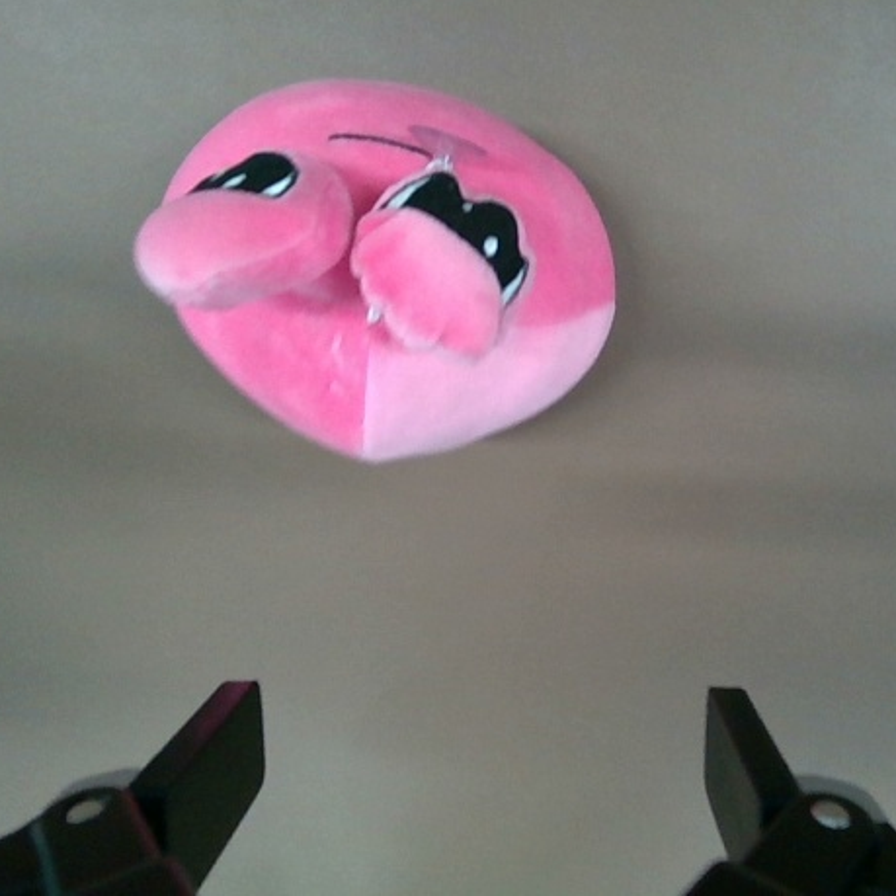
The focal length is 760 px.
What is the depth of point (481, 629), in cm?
46.2
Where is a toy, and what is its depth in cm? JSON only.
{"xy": [373, 252], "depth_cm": 20.8}
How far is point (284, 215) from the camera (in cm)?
19.8
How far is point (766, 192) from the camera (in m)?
0.373
